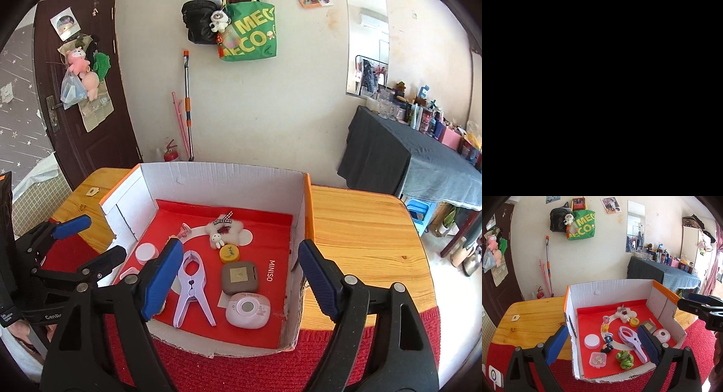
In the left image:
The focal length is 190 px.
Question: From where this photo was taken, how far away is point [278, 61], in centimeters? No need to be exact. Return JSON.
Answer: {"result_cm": 82}

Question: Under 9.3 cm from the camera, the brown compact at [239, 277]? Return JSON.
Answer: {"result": false}

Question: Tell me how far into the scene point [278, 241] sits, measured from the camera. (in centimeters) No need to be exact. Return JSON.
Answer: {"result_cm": 28}

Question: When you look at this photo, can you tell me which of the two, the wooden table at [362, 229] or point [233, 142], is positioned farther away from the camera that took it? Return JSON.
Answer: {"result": "point [233, 142]"}

